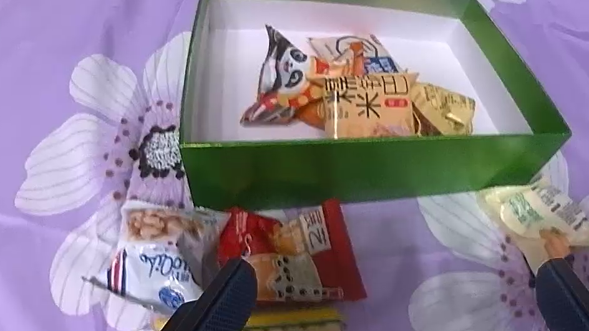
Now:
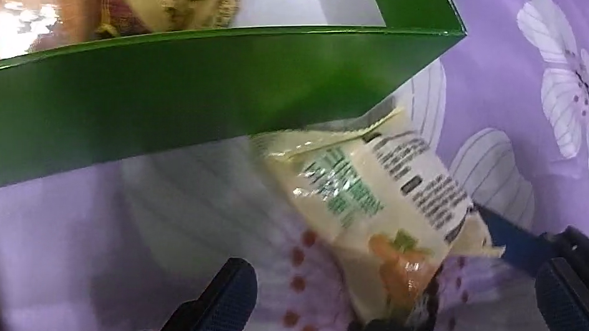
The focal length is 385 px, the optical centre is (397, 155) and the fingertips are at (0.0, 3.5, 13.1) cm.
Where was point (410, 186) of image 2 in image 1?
[555, 208]
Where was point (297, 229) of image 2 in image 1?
[502, 234]
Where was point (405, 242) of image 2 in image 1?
[555, 231]
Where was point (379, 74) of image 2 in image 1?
[532, 160]
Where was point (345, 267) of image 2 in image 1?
[526, 253]
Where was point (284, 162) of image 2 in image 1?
[495, 200]
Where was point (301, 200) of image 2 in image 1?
[504, 217]
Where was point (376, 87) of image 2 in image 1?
[532, 167]
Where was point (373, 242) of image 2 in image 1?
[540, 232]
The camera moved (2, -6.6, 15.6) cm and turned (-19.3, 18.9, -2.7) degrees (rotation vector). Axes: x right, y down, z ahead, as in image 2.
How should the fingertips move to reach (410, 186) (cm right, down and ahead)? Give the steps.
Match in image 1: (555, 208)
Lens distortion: small
Corrected for the turn = (555, 208) rotated by (19.3, -18.9, 2.7) degrees = (420, 81)
Parallax in y = 81 - 186 = -105 px
Pixels from centre = 81 - 155 = -74 px
Depth = (focal length * move down - pixels from centre * move ahead) / parallax = (385 * (-6.6) - (-74) * 15.6) / (-105) = (-2541 - (-1154.4)) / (-105) = -1386.6 / (-105) = 13.2 cm
Right of the camera = (x - centre x) * depth / focal length = (410 - 397) * 13.2 / 385 = 0.4 cm
Down from the camera = (y - centre y) * depth / focal length = (186 - 155) * 13.2 / 385 = 1.1 cm
Offset = (right, down, depth) - fingertips = (0.4, 1.1, 13.2) - (0.0, 3.5, 13.1) = (0.4, -2.4, 0.1) cm
Between the fingers? no
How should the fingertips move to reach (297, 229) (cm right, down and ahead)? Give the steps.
Match in image 1: (502, 234)
Lens distortion: small
Corrected for the turn = (502, 234) rotated by (19.3, -18.9, 2.7) degrees = (370, 103)
Parallax in y = 103 - 229 = -126 px
Pixels from centre = 103 - 155 = -52 px
Depth = (focal length * move down - pixels from centre * move ahead) / parallax = (385 * (-6.6) - (-52) * 15.6) / (-126) = (-2541 - (-811.2)) / (-126) = -1729.8 / (-126) = 13.7 cm
Right of the camera: about -3.7 cm
Down from the camera: about 2.7 cm
Offset = (right, down, depth) - fingertips = (-3.7, 2.7, 13.7) - (0.0, 3.5, 13.1) = (-3.7, -0.8, 0.6) cm
Between the fingers? maybe
